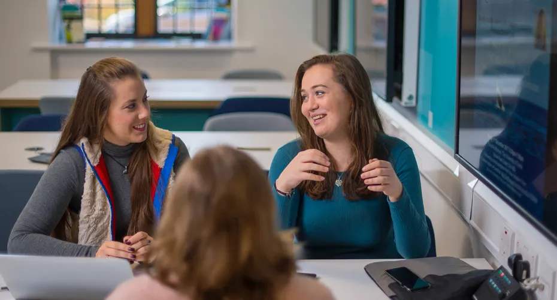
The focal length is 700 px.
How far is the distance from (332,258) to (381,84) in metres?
1.32

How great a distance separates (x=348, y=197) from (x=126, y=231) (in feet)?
2.28

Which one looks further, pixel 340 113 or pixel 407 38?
pixel 407 38

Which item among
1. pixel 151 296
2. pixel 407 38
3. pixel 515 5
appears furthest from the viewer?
pixel 407 38

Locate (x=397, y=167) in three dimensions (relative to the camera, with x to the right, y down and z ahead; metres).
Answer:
(0.36, 0.05, 2.08)

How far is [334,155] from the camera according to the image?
84.0 inches

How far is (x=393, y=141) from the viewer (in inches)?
84.4

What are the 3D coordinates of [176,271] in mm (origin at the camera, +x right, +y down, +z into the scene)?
(-136, 161, 929)

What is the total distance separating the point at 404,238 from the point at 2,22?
6134 mm

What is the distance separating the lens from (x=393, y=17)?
2.97m

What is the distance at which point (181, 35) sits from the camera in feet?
24.7

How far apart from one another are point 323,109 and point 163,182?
55 centimetres

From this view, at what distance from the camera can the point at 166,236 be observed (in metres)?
0.93

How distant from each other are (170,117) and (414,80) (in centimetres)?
229

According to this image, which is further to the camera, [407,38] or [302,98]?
[407,38]

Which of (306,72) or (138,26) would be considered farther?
(138,26)

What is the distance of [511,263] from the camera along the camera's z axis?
1.62 meters

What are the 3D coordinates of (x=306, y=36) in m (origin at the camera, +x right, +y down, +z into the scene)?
(0.29, -1.18, 7.23)

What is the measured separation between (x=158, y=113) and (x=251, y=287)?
12.7 ft

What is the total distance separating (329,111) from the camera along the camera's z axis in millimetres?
2062

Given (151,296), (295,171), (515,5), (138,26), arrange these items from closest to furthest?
(151,296) < (515,5) < (295,171) < (138,26)

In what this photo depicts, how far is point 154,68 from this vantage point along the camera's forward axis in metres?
7.21

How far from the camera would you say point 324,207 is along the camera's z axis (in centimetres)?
208
